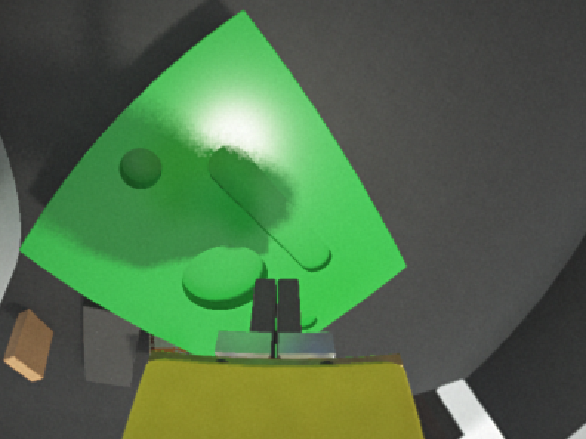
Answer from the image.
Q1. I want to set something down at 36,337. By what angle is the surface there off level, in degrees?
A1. Roughly 90°

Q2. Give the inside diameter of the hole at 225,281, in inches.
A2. Roughly 2.0 inches

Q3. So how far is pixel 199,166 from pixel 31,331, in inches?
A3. Roughly 8.3 inches

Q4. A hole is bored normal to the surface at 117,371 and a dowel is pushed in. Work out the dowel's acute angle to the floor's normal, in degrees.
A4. Roughly 0°

